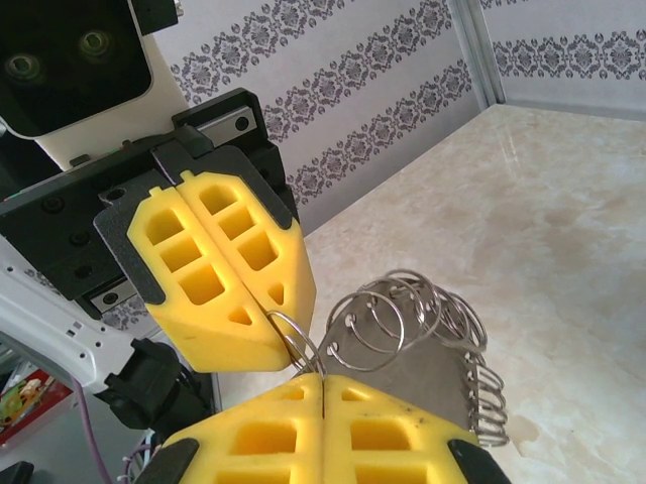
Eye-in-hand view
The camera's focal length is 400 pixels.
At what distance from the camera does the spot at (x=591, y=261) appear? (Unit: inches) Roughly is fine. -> Somewhere near 17 inches.
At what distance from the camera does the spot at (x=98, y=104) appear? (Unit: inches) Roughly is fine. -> Approximately 5 inches.
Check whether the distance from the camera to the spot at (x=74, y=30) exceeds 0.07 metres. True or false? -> true
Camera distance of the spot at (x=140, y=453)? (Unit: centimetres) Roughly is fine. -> I'd say 55 centimetres.
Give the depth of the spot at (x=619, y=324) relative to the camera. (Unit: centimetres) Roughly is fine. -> About 36 centimetres.
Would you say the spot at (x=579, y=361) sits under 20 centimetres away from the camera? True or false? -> false
